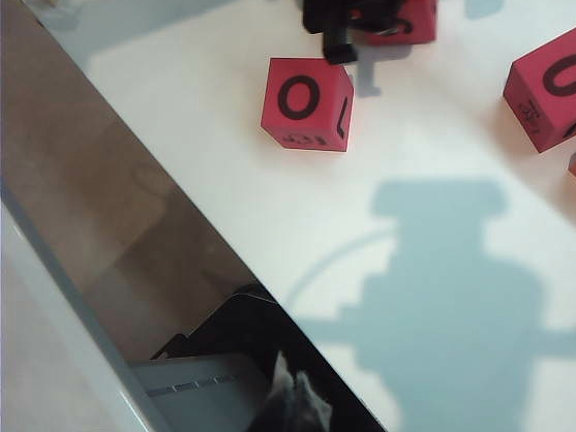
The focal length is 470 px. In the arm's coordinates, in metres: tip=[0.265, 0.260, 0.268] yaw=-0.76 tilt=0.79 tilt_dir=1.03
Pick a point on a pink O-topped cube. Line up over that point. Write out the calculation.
Pink O-topped cube: at (306, 112)
Where the gripper would land: (399, 335)
Error right in the image: about -0.056 m
Error up in the image: about 0.146 m
Image right, in the arm's axes = (cos(yaw), sin(yaw)) = (cos(-0.76), sin(-0.76)) = (0.725, -0.689)
Image up, in the arm's axes = (-sin(yaw), cos(yaw)) = (0.689, 0.725)
Move = error right * image right + error up * image up = -0.056 * (0.725, -0.689) + 0.146 * (0.689, 0.725) = (0.060, 0.144) m
Target = tip + move = (0.265, 0.260) + (0.060, 0.144) = (0.325, 0.404) m
Distance to move = sqrt(0.060^2 + 0.144^2) = 0.156 m
Lined up already (within 0.02 m)? 0.156 >= 0.02, so no
